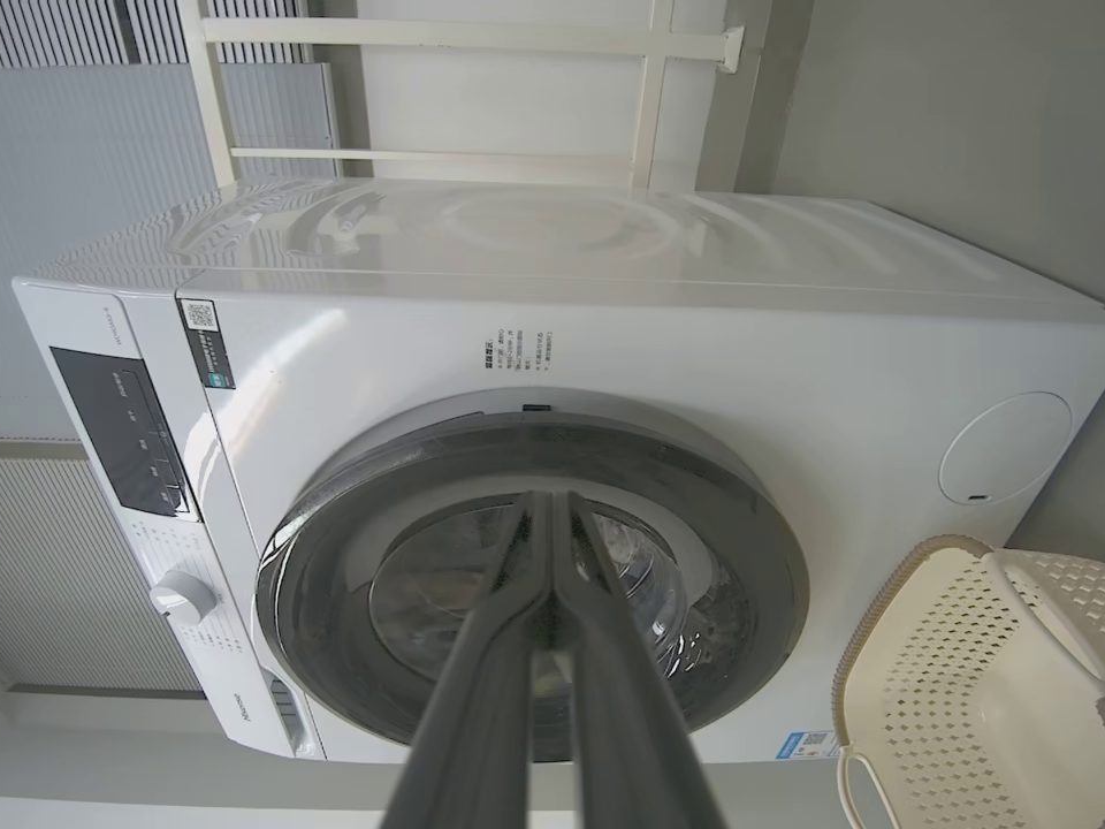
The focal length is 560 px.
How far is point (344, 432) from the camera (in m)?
0.407
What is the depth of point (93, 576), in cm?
143.8
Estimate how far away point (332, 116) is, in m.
1.009
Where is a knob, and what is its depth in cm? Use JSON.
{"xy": [183, 595], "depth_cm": 49.3}
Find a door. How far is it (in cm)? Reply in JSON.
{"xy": [766, 554], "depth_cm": 40.6}
